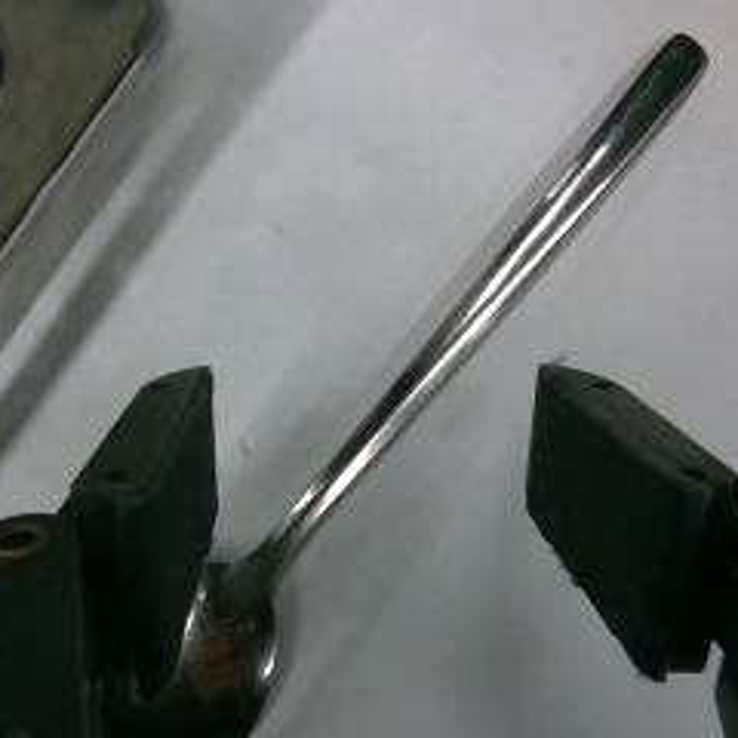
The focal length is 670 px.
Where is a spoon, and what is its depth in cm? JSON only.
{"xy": [207, 702], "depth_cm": 12.8}
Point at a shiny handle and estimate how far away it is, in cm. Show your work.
Position in the image: (671, 75)
Edges: (268, 573), (697, 43)
Span in the image = √((697 - 268)² + (573 - 43)²) = 682 px
Physical span ≈ 13.4 cm
Depth = focal length × physical span / span in the image = 670 × 13.4 / 682 = 13.2 cm
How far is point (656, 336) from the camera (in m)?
0.130
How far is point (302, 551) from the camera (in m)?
0.130
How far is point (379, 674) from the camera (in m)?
0.129
